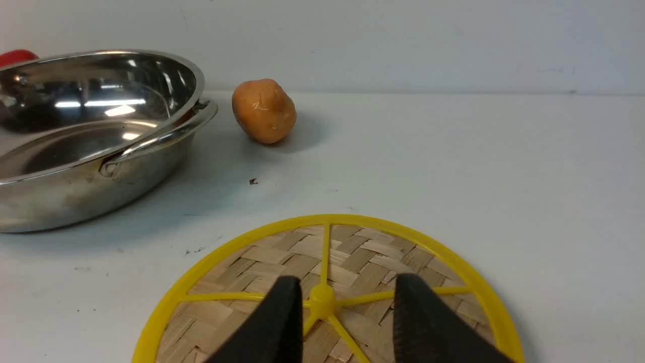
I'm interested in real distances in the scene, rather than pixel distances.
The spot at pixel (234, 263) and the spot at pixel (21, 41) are 0.518 metres apart.
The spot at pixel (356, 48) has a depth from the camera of 0.552 metres.
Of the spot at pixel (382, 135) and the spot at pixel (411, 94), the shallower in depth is the spot at pixel (382, 135).
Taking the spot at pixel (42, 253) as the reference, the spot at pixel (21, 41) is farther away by 0.254 metres.
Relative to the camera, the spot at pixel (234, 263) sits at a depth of 0.331 metres.
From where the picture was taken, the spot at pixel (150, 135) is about 0.353 metres away.
